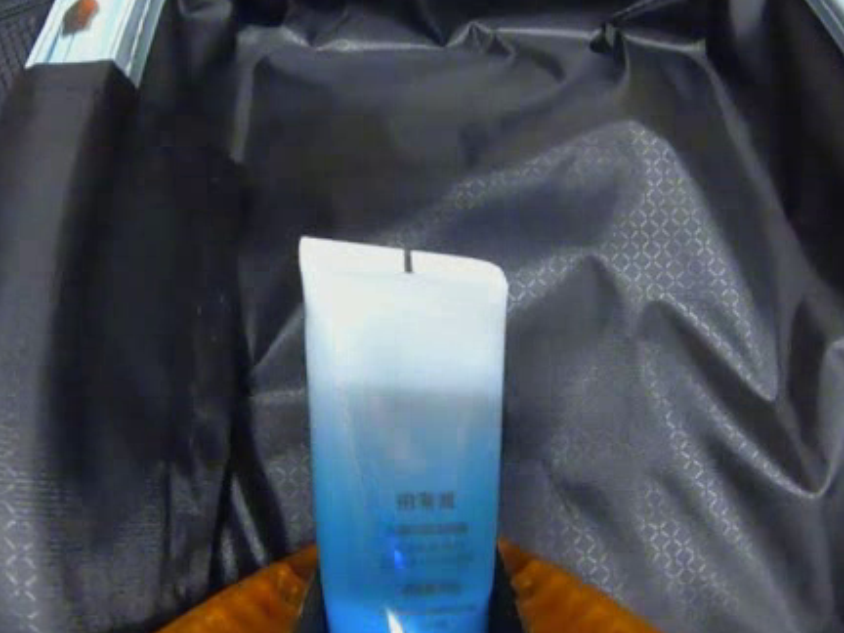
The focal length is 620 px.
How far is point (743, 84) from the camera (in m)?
0.19
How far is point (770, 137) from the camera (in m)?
0.18
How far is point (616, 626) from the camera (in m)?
0.10
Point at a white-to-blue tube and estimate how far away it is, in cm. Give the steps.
Location: (403, 503)
Edge pixels: (315, 503), (499, 503)
Size in pixels = 499 - 315 = 184 px
True size ≈ 3.2 cm
Depth = focal length * true size / size in pixels = 620 * 3.2 / 184 = 10.8 cm
